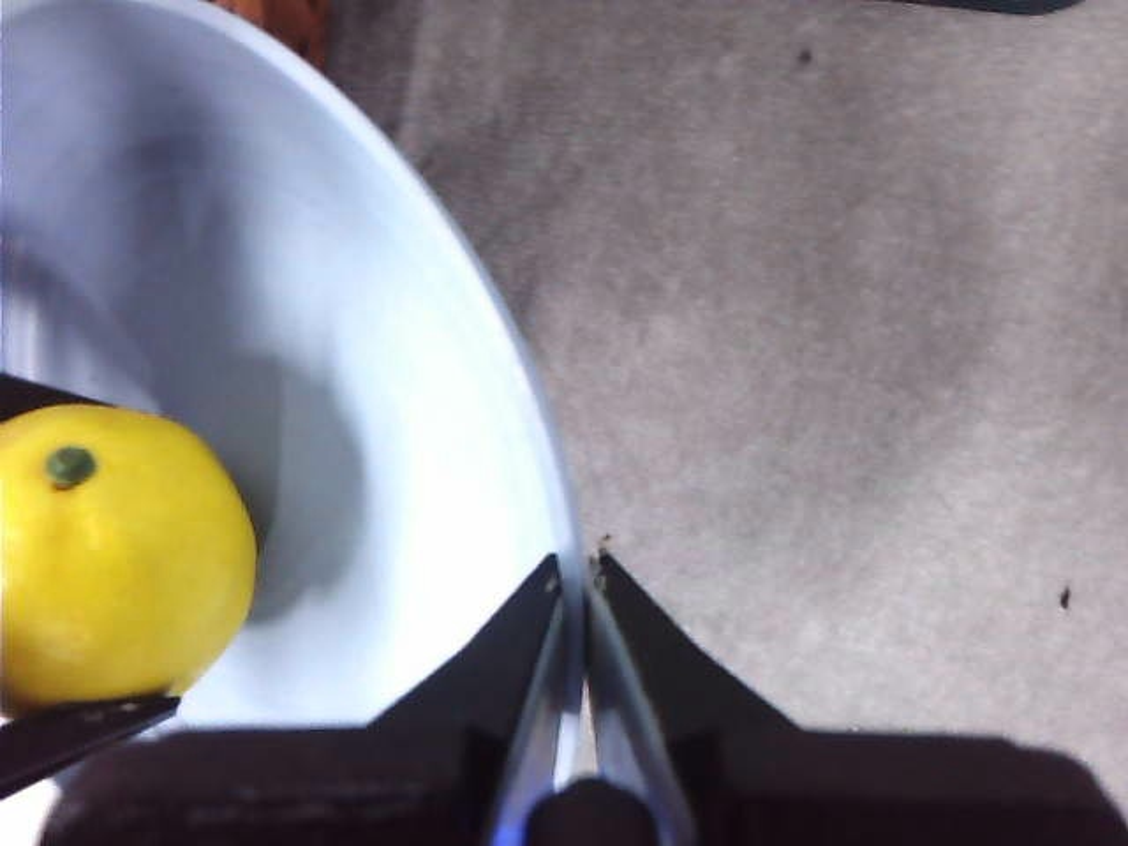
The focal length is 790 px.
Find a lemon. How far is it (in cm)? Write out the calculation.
Pixel: (127, 536)
Edge pixels: (127, 411), (127, 695)
Span in pixels = 695 - 411 = 284 px
Real span ~ 6.0 cm
Distance = focal length * real span / span in pixels = 790 * 6.0 / 284 = 16.7 cm
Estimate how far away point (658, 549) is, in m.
0.263
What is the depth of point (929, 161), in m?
0.222
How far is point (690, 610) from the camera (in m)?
0.259
